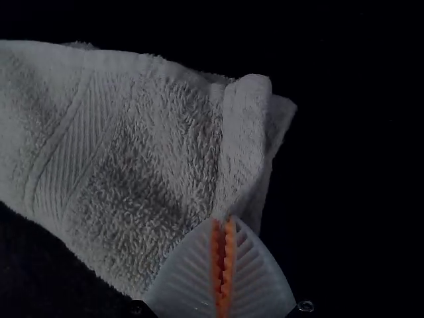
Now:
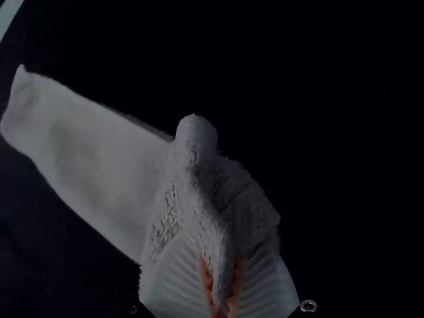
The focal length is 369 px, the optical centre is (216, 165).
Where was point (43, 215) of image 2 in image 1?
out of view
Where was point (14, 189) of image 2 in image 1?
out of view
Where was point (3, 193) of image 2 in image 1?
out of view
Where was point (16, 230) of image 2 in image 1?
out of view
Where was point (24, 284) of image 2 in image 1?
out of view
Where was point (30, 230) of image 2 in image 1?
out of view
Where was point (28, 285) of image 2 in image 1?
out of view
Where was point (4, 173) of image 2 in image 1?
out of view
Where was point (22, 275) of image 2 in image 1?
out of view
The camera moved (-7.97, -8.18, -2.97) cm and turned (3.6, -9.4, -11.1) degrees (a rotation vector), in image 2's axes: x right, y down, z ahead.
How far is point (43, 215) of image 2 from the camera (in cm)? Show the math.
Same point in image 1: out of view, so can't triangulate
Depth ≈ 32.8 cm
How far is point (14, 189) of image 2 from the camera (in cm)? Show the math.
Same point in image 1: out of view, so can't triangulate
Depth ≈ 36.5 cm
